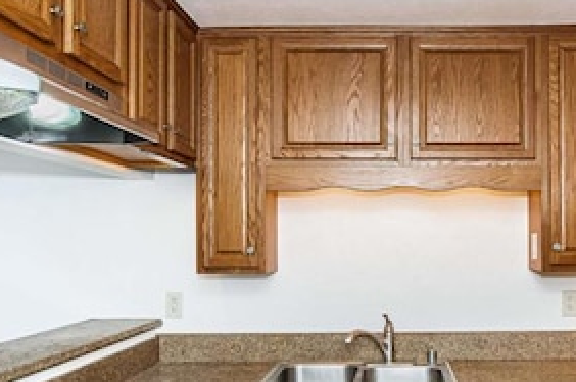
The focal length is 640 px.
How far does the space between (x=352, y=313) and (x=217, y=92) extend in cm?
109

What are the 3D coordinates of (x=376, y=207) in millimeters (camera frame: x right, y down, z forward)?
(407, 76, 2855)

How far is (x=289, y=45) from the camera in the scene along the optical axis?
271 cm

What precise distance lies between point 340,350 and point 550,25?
1631 millimetres

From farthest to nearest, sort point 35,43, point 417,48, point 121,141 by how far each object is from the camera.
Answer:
point 417,48 > point 121,141 > point 35,43

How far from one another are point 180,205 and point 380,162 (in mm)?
934

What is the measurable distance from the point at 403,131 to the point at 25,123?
1.35 m

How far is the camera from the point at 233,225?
2705 millimetres

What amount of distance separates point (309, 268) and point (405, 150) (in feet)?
2.29

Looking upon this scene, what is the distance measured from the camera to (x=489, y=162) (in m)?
2.55

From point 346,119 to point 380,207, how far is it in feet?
1.48

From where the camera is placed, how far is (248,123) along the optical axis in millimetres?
2721

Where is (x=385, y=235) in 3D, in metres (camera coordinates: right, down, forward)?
(0.44, 0.20, 2.84)

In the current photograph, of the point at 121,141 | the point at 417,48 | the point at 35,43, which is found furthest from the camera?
the point at 417,48

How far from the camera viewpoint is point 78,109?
1.71 m

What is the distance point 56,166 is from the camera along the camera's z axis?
3.04 meters

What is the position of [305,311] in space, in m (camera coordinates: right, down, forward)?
(0.08, 0.54, 2.85)

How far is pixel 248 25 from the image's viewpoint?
2.74m

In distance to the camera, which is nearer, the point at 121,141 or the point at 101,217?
the point at 121,141

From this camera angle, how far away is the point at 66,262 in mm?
3005

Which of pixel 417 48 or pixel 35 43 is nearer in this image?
pixel 35 43

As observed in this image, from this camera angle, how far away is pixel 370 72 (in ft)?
8.68
